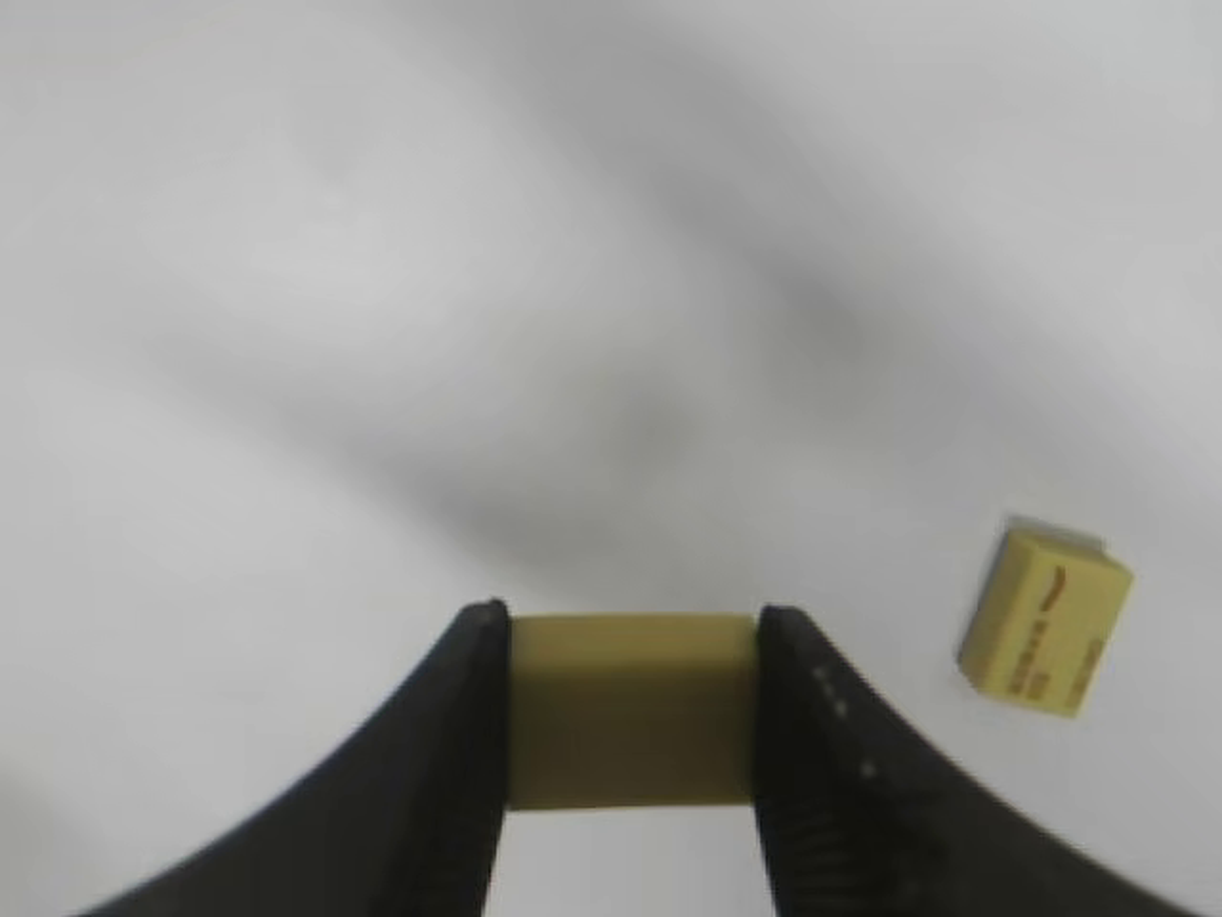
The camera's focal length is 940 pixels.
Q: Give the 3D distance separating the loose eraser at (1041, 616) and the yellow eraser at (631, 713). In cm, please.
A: Close to 11cm.
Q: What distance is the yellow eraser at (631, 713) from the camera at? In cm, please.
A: 11cm from the camera.
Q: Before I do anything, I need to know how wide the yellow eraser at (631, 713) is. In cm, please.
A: 3cm wide.
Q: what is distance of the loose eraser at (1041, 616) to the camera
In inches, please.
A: Around 7in.
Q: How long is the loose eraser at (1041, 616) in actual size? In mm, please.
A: Roughly 36mm.
